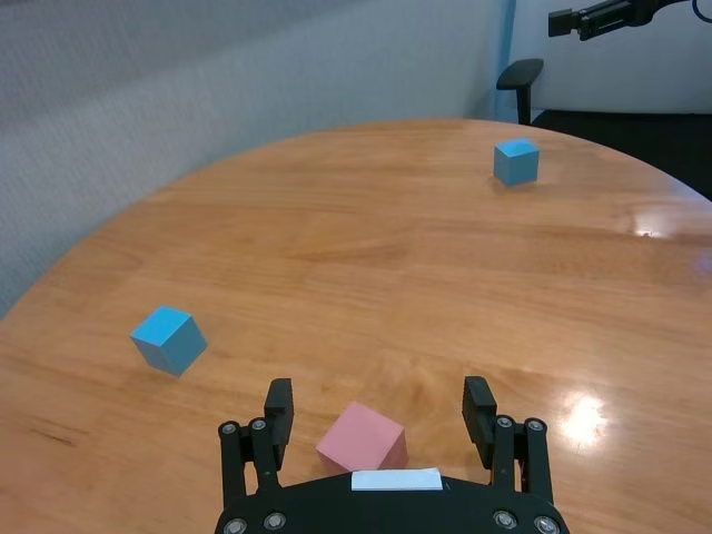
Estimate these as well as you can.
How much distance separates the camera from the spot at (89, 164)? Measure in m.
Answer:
0.469
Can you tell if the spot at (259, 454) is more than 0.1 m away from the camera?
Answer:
yep
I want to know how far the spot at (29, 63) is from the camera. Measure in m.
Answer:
0.404
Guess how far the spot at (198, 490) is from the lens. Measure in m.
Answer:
0.225
